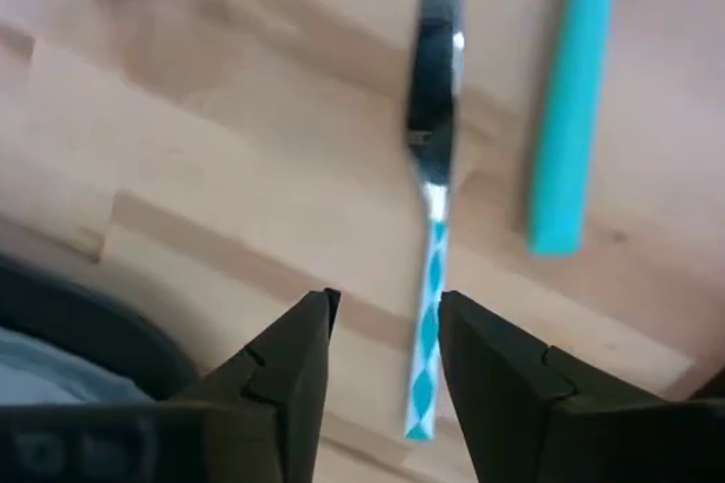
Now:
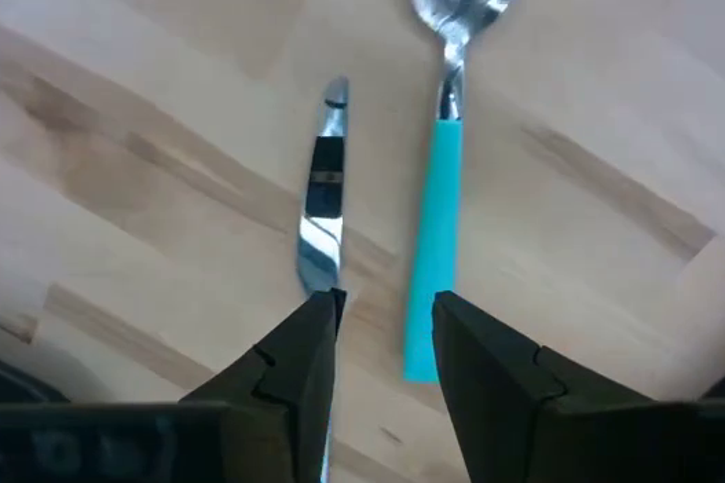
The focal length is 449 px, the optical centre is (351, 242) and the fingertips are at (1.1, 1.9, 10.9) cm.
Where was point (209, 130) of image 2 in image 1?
out of view
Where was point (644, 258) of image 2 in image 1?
out of view
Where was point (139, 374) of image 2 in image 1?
[230, 290]
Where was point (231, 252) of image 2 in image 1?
[327, 129]
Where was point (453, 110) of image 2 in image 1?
out of view
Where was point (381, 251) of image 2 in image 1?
[504, 110]
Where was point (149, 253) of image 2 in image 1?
[229, 141]
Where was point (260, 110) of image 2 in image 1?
out of view
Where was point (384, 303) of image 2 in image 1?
[503, 173]
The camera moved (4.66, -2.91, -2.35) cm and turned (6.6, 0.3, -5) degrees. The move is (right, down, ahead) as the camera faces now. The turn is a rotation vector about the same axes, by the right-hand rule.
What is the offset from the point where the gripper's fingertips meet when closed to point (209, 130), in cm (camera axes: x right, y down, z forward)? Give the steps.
In image 1: out of view, so can't triangulate
Estimated depth ≈ 18.4 cm
Right of the camera = (x - centre x) × depth / focal length = (209 - 351) × 18.4 / 449 = -5.8 cm
Down from the camera = (y - centre y) × depth / focal length = (130 - 242) × 18.4 / 449 = -4.6 cm
Offset = (right, down, depth) - fingertips = (-5.8, -4.6, 18.4) - (1.1, 1.9, 10.9) = (-6.9, -6.5, 7.5) cm
Between the fingers? no
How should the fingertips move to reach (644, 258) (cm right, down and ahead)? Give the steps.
In image 1: out of view, so can't triangulate
Estimated depth ≈ 18.4 cm
Right of the camera ≈ 12.2 cm
Down from the camera ≈ 0.7 cm
Offset = (right, down, depth) - fingertips = (12.2, 0.7, 18.4) - (1.1, 1.9, 10.9) = (11.1, -1.2, 7.5) cm
Between the fingers? no
